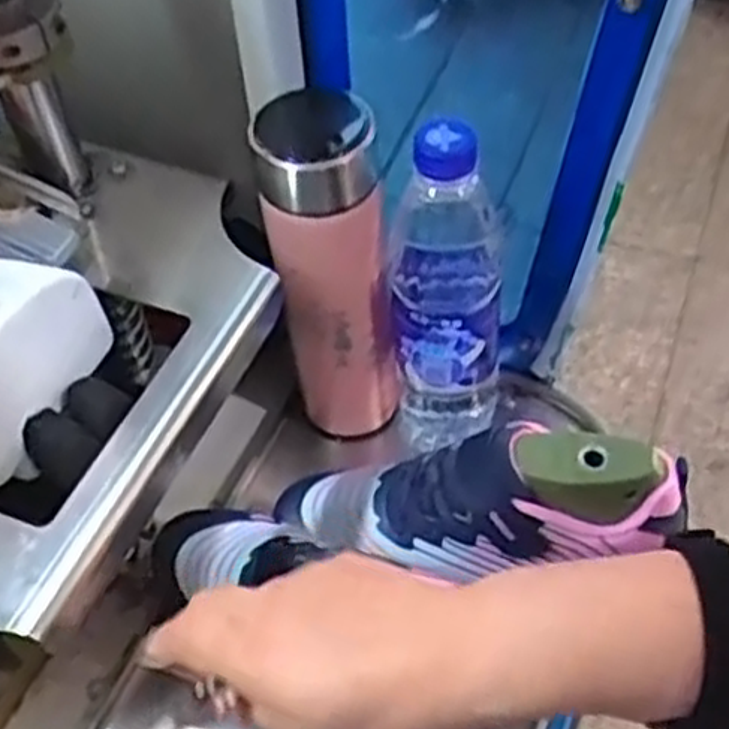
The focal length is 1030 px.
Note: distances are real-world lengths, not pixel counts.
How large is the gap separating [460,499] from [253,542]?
0.379 feet

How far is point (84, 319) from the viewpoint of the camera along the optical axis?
0.495m

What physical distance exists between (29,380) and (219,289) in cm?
10.4

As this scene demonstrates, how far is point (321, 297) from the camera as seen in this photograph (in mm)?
580

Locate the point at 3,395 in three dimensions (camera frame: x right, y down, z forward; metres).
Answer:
(-0.158, 0.014, 0.460)

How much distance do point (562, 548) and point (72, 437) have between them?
0.259m

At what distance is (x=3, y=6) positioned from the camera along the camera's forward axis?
0.483 m

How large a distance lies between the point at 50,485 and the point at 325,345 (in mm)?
187

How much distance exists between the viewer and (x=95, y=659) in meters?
0.591

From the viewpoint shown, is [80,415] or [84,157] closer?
[80,415]

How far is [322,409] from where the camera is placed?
674 millimetres

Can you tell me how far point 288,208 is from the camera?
53.7 centimetres

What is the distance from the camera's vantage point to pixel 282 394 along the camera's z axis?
685 mm

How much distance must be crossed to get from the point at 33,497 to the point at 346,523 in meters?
0.177

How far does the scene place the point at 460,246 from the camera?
587 millimetres

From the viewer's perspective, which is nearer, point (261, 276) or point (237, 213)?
point (261, 276)

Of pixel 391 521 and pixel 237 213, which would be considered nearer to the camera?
pixel 391 521

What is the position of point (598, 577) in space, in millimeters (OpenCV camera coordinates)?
(91, 83, 393)

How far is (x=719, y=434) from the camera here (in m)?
1.678

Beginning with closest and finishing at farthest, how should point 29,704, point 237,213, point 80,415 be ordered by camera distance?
point 80,415
point 29,704
point 237,213

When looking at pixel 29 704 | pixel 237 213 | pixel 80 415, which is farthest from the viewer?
pixel 237 213

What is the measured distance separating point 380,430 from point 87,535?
283 millimetres

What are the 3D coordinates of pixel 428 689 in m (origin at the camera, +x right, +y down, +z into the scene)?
(0.024, 0.122, 0.379)
